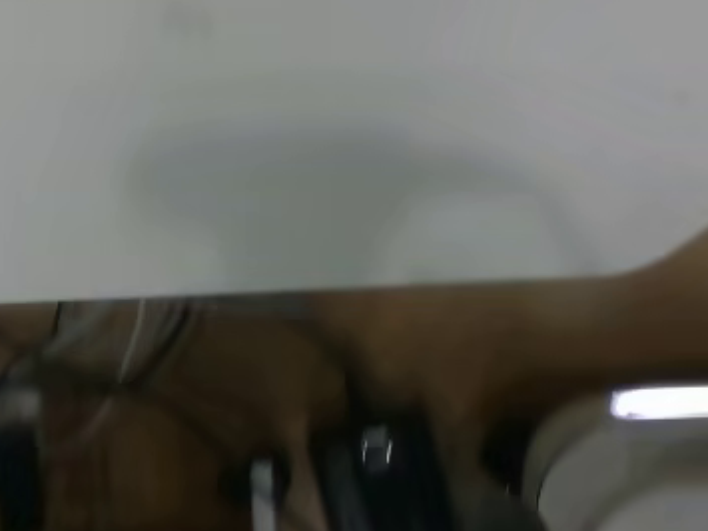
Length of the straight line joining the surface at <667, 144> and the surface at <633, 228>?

3 cm.

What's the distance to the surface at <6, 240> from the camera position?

46 cm.

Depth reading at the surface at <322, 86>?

45 cm.

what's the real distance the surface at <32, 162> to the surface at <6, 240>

3 cm.

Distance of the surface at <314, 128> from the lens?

45 cm.

